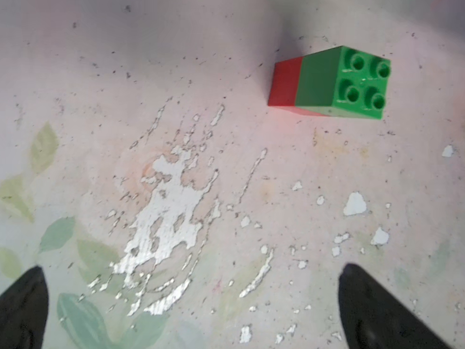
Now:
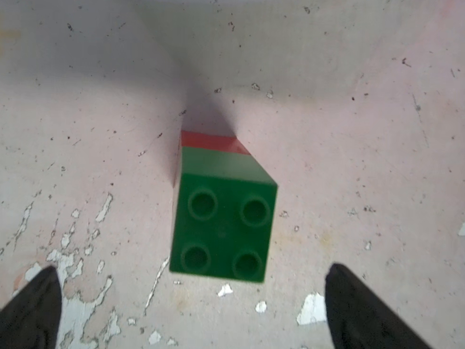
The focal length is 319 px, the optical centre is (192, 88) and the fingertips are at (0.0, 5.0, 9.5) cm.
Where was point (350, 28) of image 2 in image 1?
[383, 8]
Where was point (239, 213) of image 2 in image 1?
[376, 72]
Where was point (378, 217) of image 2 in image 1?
[396, 139]
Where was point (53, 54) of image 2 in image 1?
out of view
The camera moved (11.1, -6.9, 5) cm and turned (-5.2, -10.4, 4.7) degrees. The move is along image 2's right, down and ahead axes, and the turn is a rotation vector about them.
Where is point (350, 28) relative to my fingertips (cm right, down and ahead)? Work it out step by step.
In image 1: (383, 8)
Lens distortion: small
Without the rotation = (383, 8) rotated by (5.2, 10.4, -4.7) degrees = (470, -59)
Parallax in x = 470 - 350 = 120 px
Pixels from centre = 470 - 192 = 278 px
Depth = (focal length * move right - pixels from centre * move ahead) / parallax = (319 * 11.1 - 278 * 5) / 120 = (3540.9 - 1390) / 120 = 2150.9 / 120 = 17.9 cm
Right of the camera ~ 8.9 cm
Down from the camera ~ -3.1 cm
From the fingertips = (right, down, depth) - fingertips = (8.9, -3.1, 17.9) - (0.0, 5.0, 9.5) = (8.9, -8.1, 8.4) cm
Between the fingers? no
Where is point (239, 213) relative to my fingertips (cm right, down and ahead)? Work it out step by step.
In image 1: (376, 72)
Lens distortion: small
Without the rotation = (376, 72) rotated by (5.2, 10.4, -4.7) degrees = (463, 18)
Parallax in x = 463 - 239 = 224 px
Pixels from centre = 463 - 192 = 271 px
Depth = (focal length * move right - pixels from centre * move ahead) / parallax = (319 * 11.1 - 271 * 5) / 224 = (3540.9 - 1355) / 224 = 2185.9 / 224 = 9.8 cm
Right of the camera ~ 1.4 cm
Down from the camera ~ 3.6 cm
From the fingertips = (right, down, depth) - fingertips = (1.4, 3.6, 9.8) - (0.0, 5.0, 9.5) = (1.4, -1.4, 0.3) cm
Between the fingers? maybe
